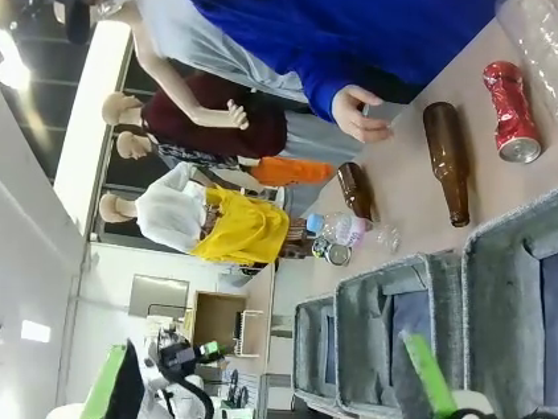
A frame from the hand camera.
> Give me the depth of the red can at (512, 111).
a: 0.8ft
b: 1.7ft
b
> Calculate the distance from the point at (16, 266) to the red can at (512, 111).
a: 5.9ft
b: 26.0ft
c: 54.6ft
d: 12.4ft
d
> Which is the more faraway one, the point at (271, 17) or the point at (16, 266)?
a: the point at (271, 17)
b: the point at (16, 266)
b
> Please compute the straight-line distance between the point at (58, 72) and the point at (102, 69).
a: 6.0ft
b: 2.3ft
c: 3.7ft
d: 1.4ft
b
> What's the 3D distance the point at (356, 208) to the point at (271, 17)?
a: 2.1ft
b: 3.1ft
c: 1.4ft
c
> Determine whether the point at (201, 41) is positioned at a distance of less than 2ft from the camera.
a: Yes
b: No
b
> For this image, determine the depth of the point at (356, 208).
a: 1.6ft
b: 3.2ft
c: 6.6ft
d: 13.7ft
b
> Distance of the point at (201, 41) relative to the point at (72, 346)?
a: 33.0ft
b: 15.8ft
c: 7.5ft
b
